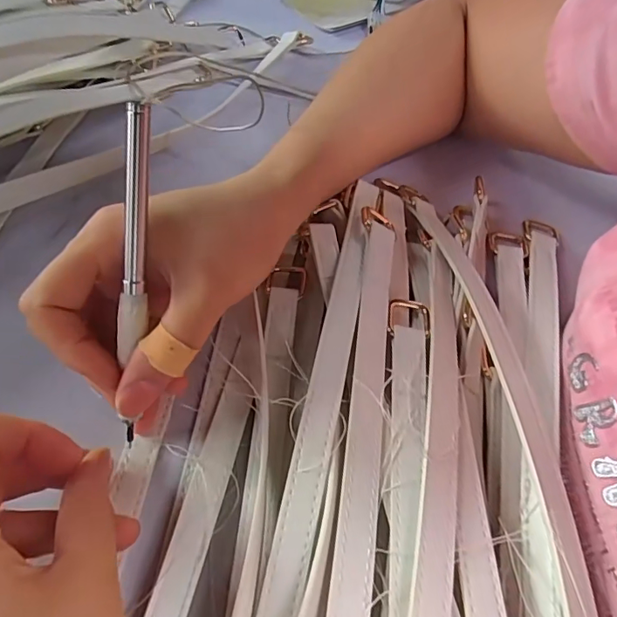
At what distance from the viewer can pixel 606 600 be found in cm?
20.2

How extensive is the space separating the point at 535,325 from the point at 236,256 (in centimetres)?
17.1

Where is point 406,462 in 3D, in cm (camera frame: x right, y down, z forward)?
(3.9, 6.1, 21.1)

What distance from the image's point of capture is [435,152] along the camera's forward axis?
1.122 feet

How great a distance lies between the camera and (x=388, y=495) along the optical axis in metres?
0.204

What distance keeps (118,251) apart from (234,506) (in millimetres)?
117

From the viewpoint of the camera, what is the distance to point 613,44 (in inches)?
9.05

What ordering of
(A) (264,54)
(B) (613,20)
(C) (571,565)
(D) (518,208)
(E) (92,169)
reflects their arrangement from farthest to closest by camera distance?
(A) (264,54)
(D) (518,208)
(E) (92,169)
(B) (613,20)
(C) (571,565)

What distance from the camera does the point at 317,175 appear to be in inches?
9.76

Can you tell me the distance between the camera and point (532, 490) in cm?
21.9

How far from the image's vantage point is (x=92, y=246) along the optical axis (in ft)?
0.604

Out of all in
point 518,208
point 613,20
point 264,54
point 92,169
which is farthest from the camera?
point 264,54

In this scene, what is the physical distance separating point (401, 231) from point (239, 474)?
0.533 ft

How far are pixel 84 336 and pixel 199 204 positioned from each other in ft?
0.230

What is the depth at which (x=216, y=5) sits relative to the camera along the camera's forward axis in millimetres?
430

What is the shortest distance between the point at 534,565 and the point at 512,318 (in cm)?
12.1

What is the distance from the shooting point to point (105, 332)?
0.220m

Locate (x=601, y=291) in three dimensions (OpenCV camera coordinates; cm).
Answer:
(12.4, -0.8, 21.8)

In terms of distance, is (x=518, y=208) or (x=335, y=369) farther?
(x=518, y=208)

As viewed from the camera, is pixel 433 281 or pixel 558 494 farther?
pixel 433 281

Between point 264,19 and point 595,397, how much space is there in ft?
1.311

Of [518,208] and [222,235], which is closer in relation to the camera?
[222,235]

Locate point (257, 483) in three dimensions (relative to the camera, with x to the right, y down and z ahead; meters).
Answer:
(-0.022, 0.071, 0.210)
